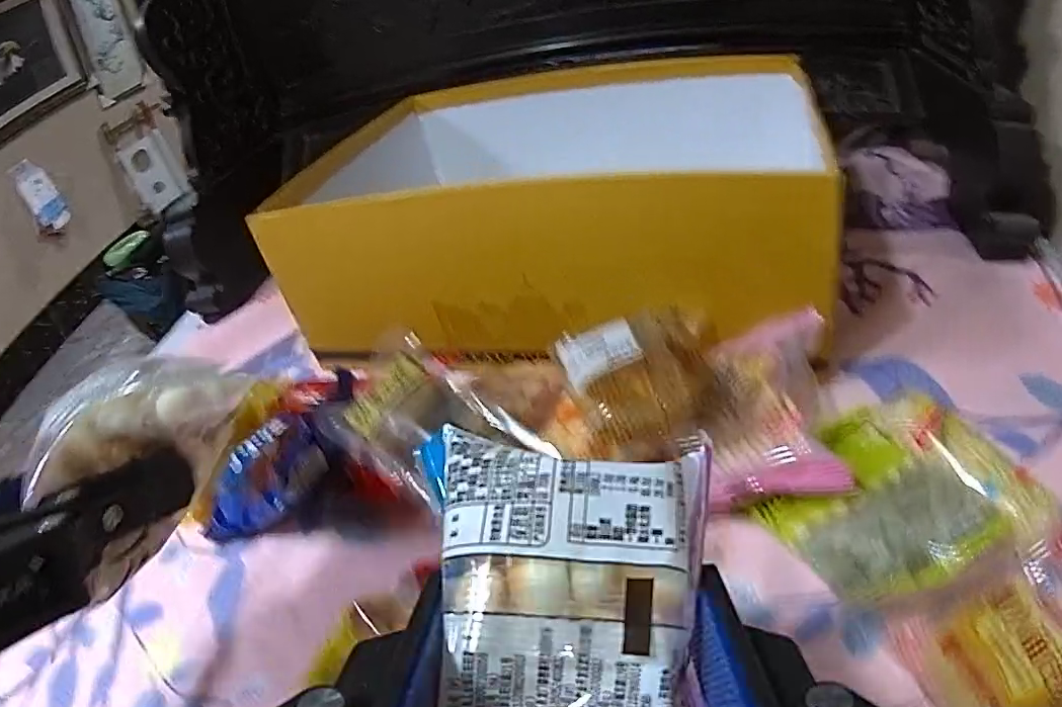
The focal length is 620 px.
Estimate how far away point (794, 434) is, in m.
0.229
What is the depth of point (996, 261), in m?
0.359
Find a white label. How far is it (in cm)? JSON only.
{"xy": [586, 356], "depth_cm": 26.2}
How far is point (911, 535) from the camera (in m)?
0.206
